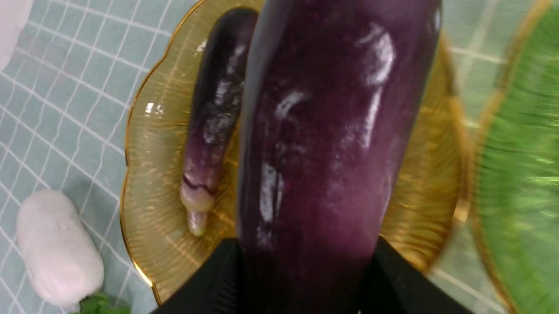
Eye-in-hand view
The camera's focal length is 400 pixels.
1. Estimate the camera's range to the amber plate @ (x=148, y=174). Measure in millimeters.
315mm, roughly.
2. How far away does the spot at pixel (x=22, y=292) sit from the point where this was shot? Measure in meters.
0.412m from the camera.
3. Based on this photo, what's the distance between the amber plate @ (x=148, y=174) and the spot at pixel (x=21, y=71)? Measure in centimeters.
roughly 34.0cm
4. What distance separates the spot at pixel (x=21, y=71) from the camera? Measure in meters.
About 0.520m.
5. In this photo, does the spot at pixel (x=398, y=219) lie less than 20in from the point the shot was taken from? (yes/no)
Yes.
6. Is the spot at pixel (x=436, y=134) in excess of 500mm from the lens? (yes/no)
No.
